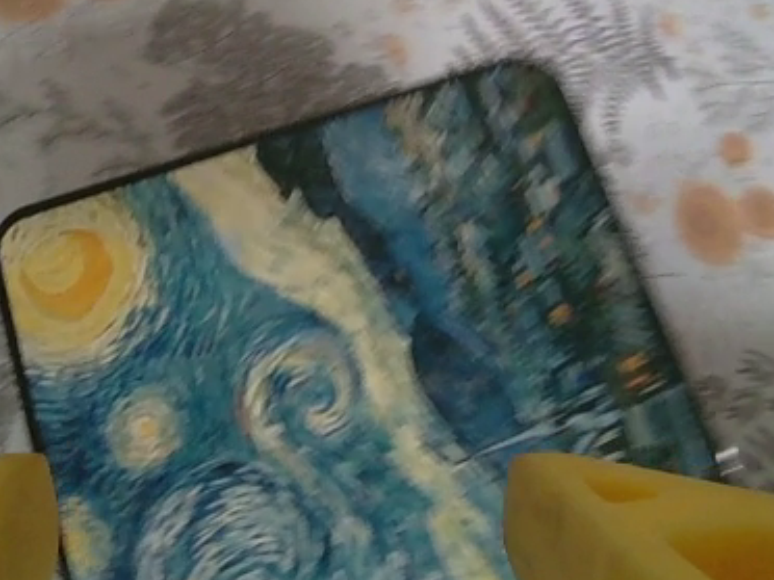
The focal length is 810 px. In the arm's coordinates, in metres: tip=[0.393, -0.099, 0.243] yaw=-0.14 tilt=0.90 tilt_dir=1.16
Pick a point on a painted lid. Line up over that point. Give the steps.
Painted lid: at (354, 377)
Spot straight below the gripper: (146, 512)
Error right in the image: about 0.055 m
Error up in the image: about 0.036 m
Image right, in the arm's axes = (cos(yaw), sin(yaw)) = (cos(-0.14), sin(-0.14)) = (0.990, -0.140)
Image up, in the arm's axes = (-sin(yaw), cos(yaw)) = (0.140, 0.990)
Move = error right * image right + error up * image up = 0.055 * (0.990, -0.140) + 0.036 * (0.140, 0.990) = (0.059, 0.028) m
New position = tip + move = (0.393, -0.099) + (0.059, 0.028) = (0.452, -0.071) m
Length of the move = sqrt(0.059^2 + 0.028^2) = 0.065 m
Lined up before moving (within 0.02 m)? 0.065 >= 0.02, so no
